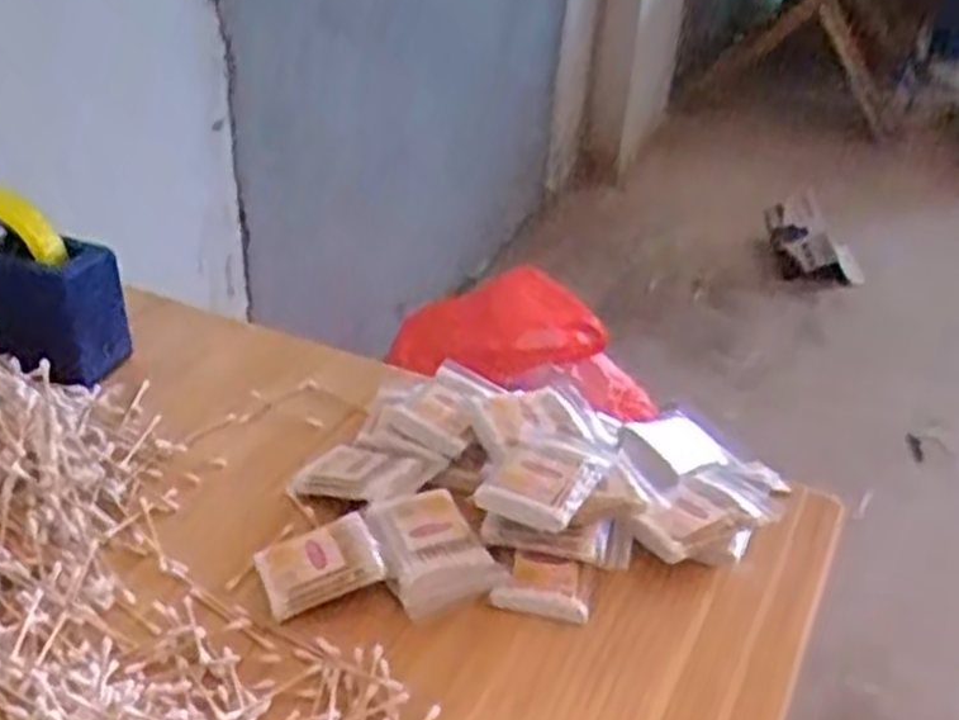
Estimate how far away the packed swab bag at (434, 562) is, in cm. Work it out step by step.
Opposite edges: (404, 496), (450, 607)
Actual span ~ 7.8 cm
Span in pixels = sqrt((450 - 404)**2 + (607 - 496)**2) = 120 px
Focal length ~ 1010 px
Depth = focal length * actual span / span in pixels = 1010 * 7.8 / 120 = 65.7 cm
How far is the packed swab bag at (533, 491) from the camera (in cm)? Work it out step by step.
Opposite edges: (473, 501), (611, 461)
Actual span ~ 9.6 cm
Span in pixels = sqrt((611 - 473)**2 + (501 - 461)**2) = 144 px
Depth = focal length * actual span / span in pixels = 1010 * 9.6 / 144 = 67.3 cm
